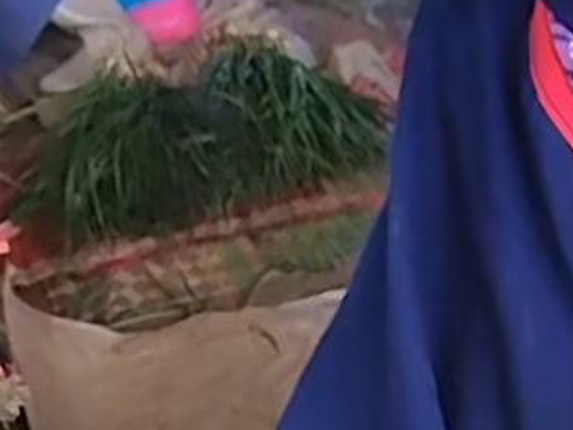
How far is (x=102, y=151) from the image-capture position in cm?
169.2

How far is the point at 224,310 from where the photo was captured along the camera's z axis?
1421 mm

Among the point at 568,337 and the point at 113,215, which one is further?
the point at 113,215

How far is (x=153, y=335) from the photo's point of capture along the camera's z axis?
53.24 inches

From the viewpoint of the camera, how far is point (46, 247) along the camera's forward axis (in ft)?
4.988

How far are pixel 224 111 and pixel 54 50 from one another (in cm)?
62.2

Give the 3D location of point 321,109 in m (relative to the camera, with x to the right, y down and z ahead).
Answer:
(0.059, -0.174, 1.826)

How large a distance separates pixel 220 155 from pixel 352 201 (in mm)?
219

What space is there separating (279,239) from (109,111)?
1.282 feet

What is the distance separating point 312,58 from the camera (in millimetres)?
2224

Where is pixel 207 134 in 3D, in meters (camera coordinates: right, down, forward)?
(-0.120, -0.122, 1.683)

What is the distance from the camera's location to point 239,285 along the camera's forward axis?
1.481 meters

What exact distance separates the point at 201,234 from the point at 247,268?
0.097m

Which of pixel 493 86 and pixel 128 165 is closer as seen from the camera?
pixel 493 86

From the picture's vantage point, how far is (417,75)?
27.6 centimetres

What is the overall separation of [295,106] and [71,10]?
2.182 ft

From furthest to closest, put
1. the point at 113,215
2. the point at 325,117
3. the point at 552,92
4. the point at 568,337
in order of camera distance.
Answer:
the point at 325,117
the point at 113,215
the point at 568,337
the point at 552,92

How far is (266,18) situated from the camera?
2.246m

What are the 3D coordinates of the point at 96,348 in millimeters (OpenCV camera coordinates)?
(-223, 158, 1297)

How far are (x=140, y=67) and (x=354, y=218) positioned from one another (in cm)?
61.1

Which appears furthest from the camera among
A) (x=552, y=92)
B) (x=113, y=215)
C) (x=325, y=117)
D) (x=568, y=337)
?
(x=325, y=117)

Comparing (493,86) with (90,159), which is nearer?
(493,86)

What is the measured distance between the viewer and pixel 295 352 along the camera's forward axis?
1278mm
